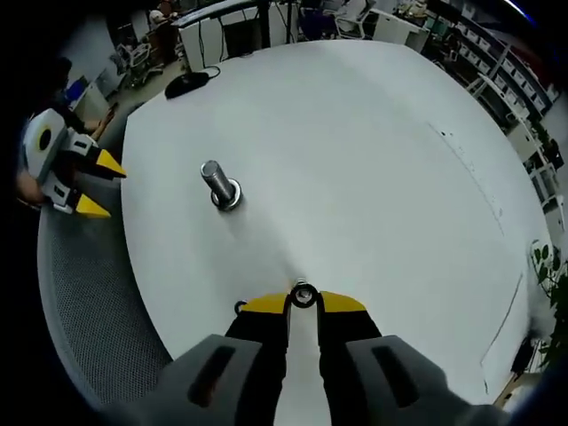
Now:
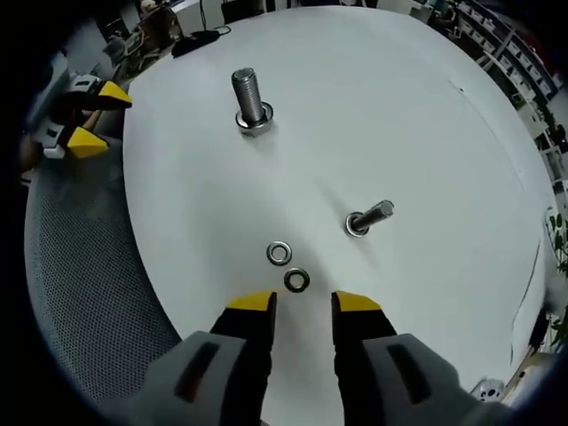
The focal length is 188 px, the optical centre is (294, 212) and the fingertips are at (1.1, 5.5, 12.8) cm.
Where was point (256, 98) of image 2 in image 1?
[224, 183]
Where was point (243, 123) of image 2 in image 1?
[216, 200]
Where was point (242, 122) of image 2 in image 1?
[216, 198]
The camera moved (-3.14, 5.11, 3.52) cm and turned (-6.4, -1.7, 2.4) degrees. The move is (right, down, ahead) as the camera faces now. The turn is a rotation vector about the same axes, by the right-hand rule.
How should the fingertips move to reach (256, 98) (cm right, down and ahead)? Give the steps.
Match in image 1: (224, 183)
Lens distortion: too large to triangulate
Estimated depth ≈ 13.3 cm
Right of the camera ≈ -3.2 cm
Down from the camera ≈ -9.4 cm
Offset = (right, down, depth) − fingertips = (-3.2, -9.4, 13.3) − (1.1, 5.5, 12.8) = (-4.3, -14.9, 0.5) cm
Is that point where the fingertips would close? no
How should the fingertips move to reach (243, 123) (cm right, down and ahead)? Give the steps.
Match in image 1: (216, 200)
Lens distortion: too large to triangulate
Estimated depth ≈ 15.5 cm
Right of the camera ≈ -4.7 cm
Down from the camera ≈ -8.2 cm
Offset = (right, down, depth) − fingertips = (-4.7, -8.2, 15.5) − (1.1, 5.5, 12.8) = (-5.8, -13.7, 2.7) cm
Is that point where the fingertips would close? no
